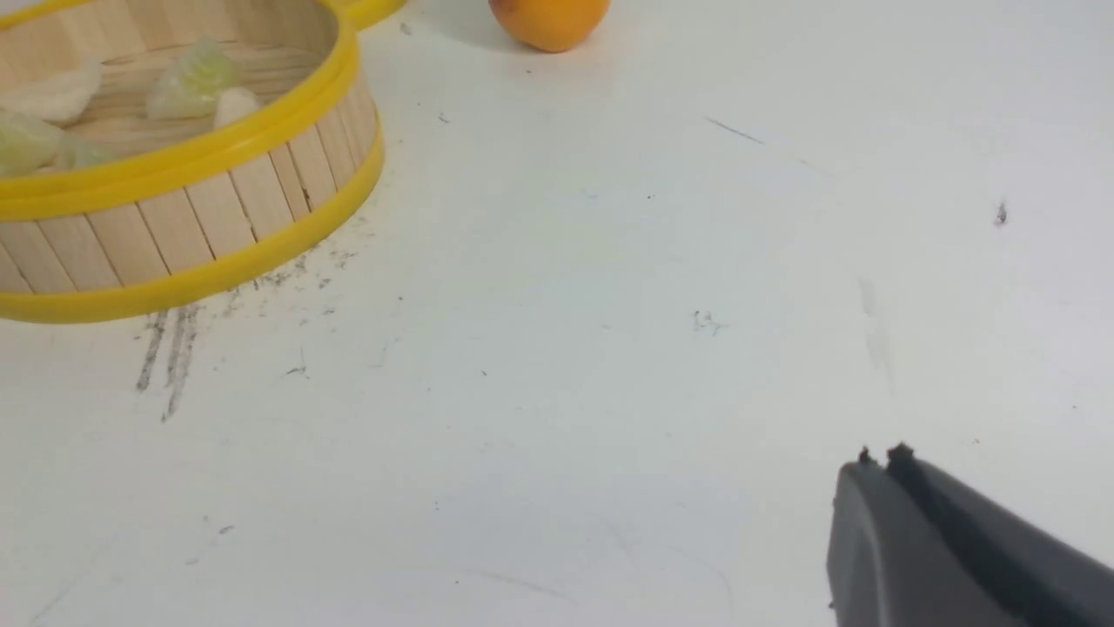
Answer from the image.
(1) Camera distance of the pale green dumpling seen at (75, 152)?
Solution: 36.2 cm
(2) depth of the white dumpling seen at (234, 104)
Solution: 36.5 cm
